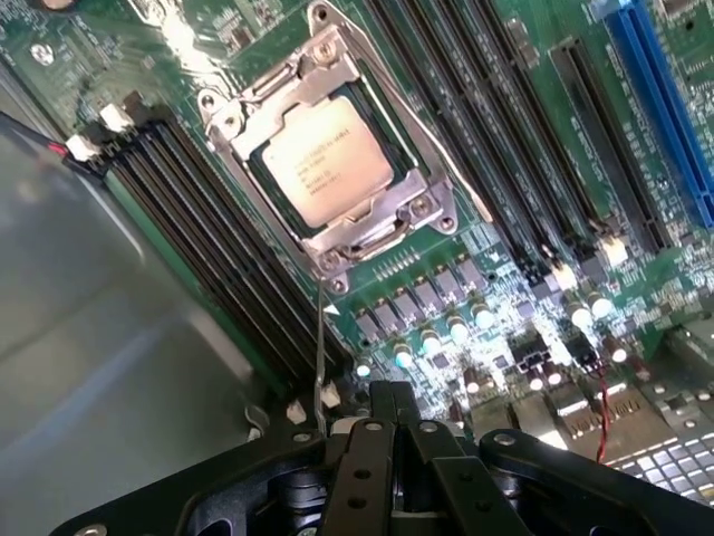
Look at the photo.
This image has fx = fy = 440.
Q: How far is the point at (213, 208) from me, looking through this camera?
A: Approximately 19.5 centimeters
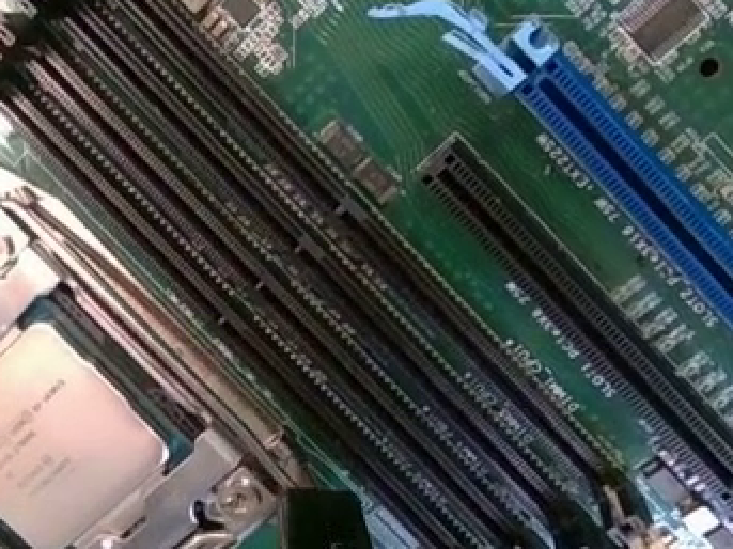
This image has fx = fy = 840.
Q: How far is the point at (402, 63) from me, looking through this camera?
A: Approximately 14.6 centimeters
